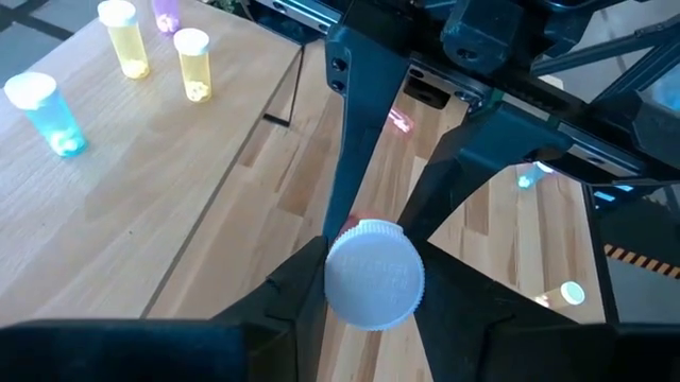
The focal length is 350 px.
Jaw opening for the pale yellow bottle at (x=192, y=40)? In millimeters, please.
22 millimetres

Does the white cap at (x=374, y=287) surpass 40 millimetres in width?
No

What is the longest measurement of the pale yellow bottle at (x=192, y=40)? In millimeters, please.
64 millimetres

